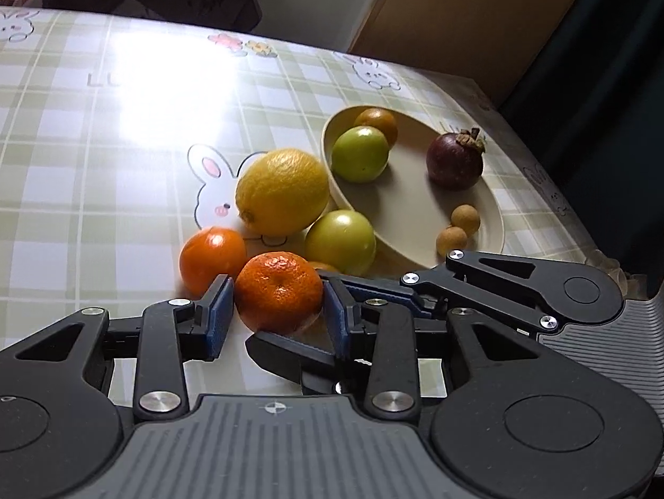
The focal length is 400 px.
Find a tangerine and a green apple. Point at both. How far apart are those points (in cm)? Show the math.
Tangerine: at (212, 253), depth ≈ 20.9 cm
Green apple: at (341, 241), depth ≈ 23.8 cm
Gap across the image ≈ 7.4 cm
Depth gap = 23.8 − 20.9 = 2.9 cm
Distance = √(gap across the image² + depth gap²) = √(7.4² + 2.9²) = 7.9 cm
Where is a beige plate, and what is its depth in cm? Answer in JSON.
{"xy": [406, 209], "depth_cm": 33.2}
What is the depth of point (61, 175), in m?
0.242
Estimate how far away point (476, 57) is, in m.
0.639
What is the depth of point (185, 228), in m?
0.251
